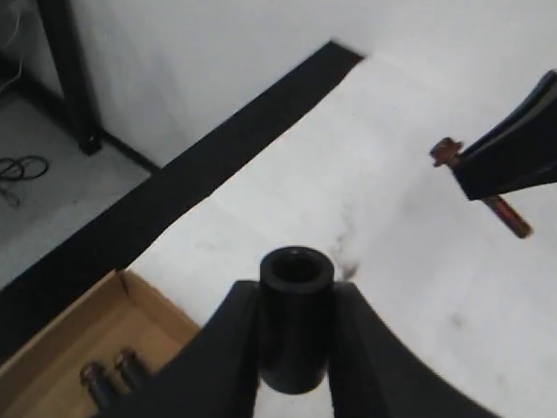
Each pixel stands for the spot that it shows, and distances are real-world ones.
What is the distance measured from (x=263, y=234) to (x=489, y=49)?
1.253 ft

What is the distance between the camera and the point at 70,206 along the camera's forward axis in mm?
1440

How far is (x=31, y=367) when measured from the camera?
0.409m

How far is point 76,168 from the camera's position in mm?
1525

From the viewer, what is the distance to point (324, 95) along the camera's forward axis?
0.666 metres

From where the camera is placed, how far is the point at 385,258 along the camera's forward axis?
516 mm

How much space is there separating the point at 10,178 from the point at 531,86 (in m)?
1.476

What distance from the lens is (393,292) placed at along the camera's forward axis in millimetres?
494

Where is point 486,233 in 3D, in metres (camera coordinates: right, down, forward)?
(0.243, 0.028, 0.545)

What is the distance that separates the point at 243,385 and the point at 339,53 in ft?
2.300

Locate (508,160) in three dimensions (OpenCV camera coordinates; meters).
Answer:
(0.119, -0.025, 0.239)

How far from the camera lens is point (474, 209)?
564mm

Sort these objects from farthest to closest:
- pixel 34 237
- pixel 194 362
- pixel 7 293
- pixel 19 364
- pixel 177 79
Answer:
pixel 34 237 → pixel 177 79 → pixel 7 293 → pixel 19 364 → pixel 194 362

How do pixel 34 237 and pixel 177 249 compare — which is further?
pixel 34 237

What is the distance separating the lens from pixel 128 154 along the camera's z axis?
5.102 feet

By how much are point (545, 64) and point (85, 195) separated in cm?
130.4

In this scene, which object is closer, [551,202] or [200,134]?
[551,202]

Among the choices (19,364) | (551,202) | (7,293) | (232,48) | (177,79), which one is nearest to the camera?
(19,364)

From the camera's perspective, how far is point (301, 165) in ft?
1.919

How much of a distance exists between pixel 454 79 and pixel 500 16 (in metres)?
0.109

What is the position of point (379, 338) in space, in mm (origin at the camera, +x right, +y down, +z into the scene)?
(19, 24, 88)

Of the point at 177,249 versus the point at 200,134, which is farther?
the point at 200,134

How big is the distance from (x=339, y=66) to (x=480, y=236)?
33.1cm
